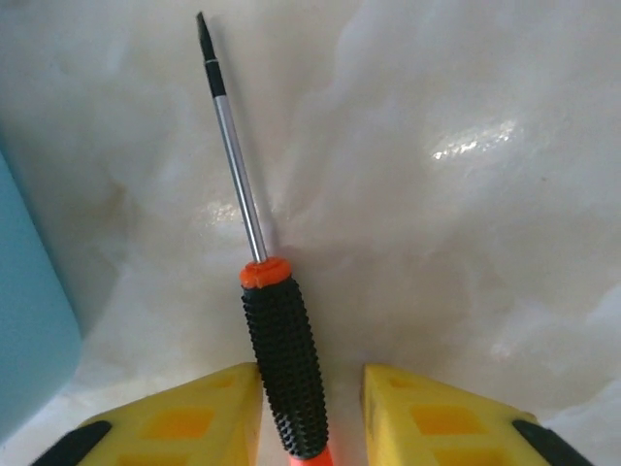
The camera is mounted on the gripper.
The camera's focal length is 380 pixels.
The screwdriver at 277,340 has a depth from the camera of 82 millimetres.
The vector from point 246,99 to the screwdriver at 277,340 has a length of 52 millimetres.
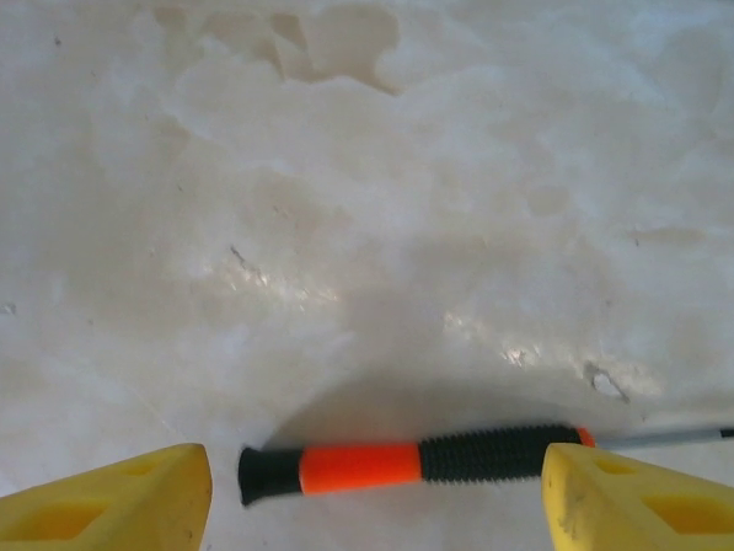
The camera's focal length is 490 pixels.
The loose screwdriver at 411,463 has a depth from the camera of 134 millimetres.
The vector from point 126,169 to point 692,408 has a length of 180 millimetres.
